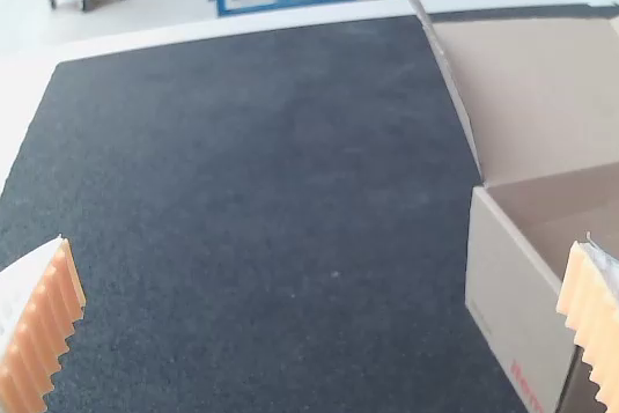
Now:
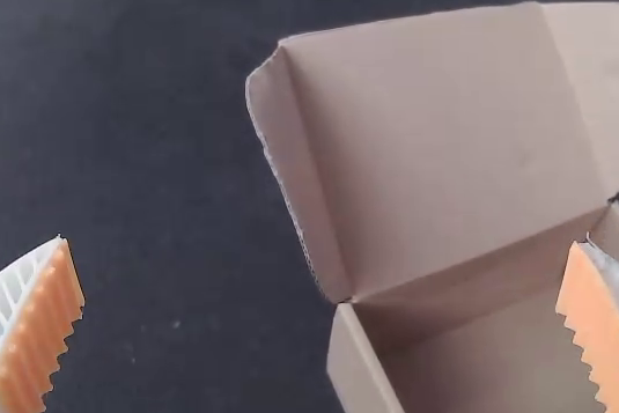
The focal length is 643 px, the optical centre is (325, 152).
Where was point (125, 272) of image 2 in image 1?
[292, 244]
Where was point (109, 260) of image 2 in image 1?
[278, 237]
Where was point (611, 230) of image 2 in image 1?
out of view
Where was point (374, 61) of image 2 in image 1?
[492, 42]
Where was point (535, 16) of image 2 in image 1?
[608, 27]
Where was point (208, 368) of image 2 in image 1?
[362, 303]
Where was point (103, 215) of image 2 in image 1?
[274, 211]
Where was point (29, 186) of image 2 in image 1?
[207, 194]
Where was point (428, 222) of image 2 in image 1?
[541, 142]
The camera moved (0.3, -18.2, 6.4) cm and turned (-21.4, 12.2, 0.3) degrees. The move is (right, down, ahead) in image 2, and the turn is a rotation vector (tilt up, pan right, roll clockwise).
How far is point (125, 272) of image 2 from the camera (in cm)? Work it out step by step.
Match in image 1: (292, 244)
Lens distortion: too large to triangulate
Depth by eye ~ 38.4 cm
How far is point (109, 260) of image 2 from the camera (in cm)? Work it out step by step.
Match in image 1: (278, 237)
Lens distortion: too large to triangulate
Depth by eye ~ 38.9 cm
